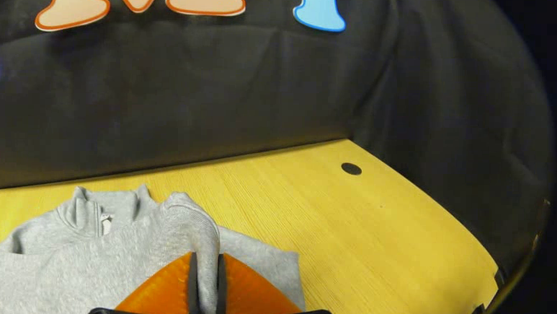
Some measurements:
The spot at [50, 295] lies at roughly 11.6 cm from the camera.
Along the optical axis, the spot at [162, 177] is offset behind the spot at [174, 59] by 7.6 cm.
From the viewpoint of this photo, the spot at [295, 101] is 45.9 cm away.
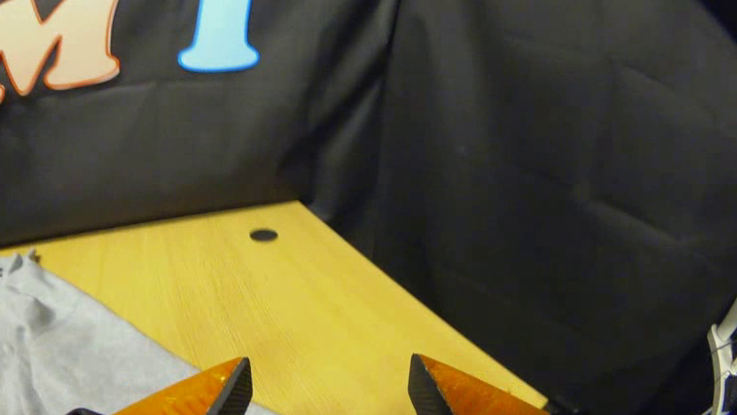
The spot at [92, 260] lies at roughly 39.3 cm from the camera.
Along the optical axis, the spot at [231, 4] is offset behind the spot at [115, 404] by 31.9 cm.
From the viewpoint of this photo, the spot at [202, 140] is 57.3 cm away.
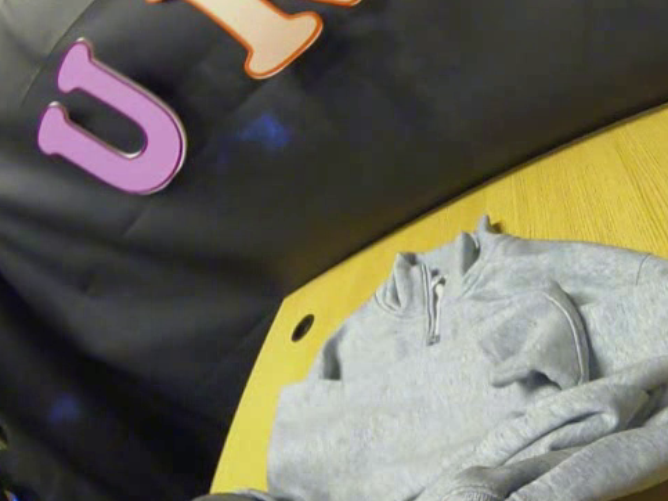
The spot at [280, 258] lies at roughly 70.9 cm from the camera.
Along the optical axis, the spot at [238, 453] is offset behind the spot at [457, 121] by 10.4 cm.
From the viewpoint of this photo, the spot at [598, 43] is 37.7 cm away.
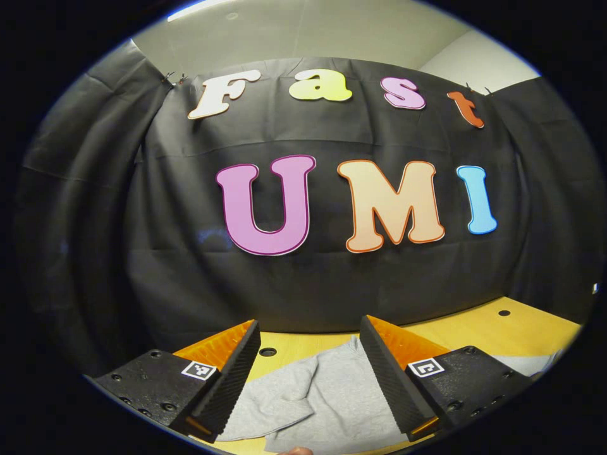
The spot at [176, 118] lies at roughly 60.0 cm from the camera.
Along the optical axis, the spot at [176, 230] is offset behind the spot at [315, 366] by 19.7 cm.
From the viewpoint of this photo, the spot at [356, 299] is 57.6 cm away.
